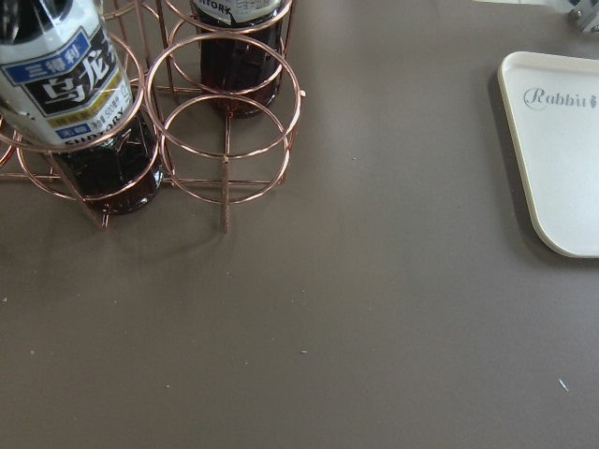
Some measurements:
proximity winner the point at x=347, y=141 vs the point at x=140, y=299: The point at x=140, y=299.
proximity winner the point at x=59, y=25 vs the point at x=408, y=386: The point at x=59, y=25.
proximity winner the point at x=79, y=27 vs the point at x=347, y=127: The point at x=79, y=27.
lens-to-point at x=9, y=395 distance: 275mm.
